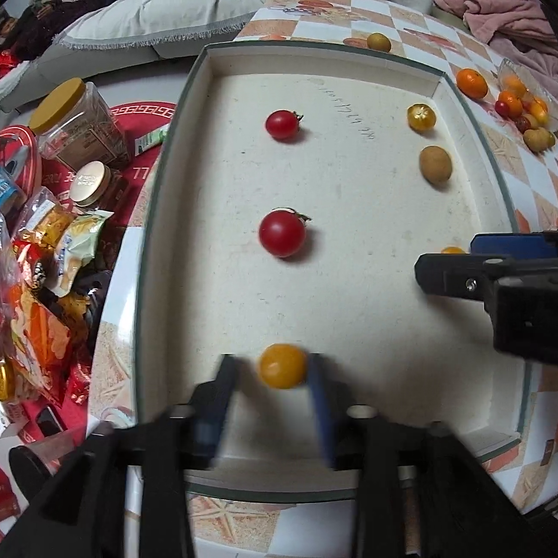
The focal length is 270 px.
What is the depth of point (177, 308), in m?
0.135
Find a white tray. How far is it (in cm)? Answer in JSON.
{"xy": [166, 241], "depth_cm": 12.9}
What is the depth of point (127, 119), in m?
0.405
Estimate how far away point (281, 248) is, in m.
0.121
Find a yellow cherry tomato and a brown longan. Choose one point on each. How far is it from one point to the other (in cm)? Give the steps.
Yellow cherry tomato: pixel (283, 366), depth ~ 11.2 cm
Brown longan: pixel (435, 164), depth ~ 12.7 cm
Offset in the image plane ~ 14.8 cm
Depth offset = 12.7 - 11.2 = 1.5 cm
Distance = sqrt(offset in the image plane**2 + depth offset**2) = sqrt(14.8**2 + 1.5**2) = 14.9 cm
